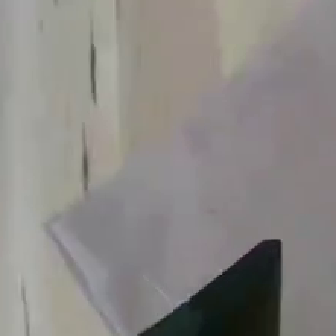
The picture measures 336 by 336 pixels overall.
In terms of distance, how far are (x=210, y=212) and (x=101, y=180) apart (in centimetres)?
4.6

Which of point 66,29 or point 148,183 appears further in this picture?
point 66,29

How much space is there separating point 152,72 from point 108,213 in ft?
0.185

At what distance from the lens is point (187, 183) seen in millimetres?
183

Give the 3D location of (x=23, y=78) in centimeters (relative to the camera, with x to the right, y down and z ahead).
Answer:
(-5.7, -3.7, 22.5)

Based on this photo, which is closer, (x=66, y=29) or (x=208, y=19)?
(x=208, y=19)

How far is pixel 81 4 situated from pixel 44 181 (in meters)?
0.075

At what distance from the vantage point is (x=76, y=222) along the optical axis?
0.200 meters

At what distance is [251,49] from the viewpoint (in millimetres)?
183

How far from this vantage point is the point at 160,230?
0.605 feet

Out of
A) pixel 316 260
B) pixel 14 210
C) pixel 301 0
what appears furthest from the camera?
pixel 14 210

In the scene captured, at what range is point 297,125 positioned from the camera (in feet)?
0.555

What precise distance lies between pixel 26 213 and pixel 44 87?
5.1 cm

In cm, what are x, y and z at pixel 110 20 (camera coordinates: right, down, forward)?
(-2.2, -6.0, 21.3)

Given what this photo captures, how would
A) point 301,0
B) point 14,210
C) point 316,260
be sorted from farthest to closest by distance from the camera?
point 14,210 > point 301,0 > point 316,260

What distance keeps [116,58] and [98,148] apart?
37 millimetres

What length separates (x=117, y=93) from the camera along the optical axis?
204mm

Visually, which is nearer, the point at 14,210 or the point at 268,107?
the point at 268,107

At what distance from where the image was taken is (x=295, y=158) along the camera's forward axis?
16.7 cm

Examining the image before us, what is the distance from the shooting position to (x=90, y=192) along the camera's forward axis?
200 millimetres

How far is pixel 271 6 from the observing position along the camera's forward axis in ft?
0.599

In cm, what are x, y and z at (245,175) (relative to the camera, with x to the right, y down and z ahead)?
(2.8, 0.3, 17.4)
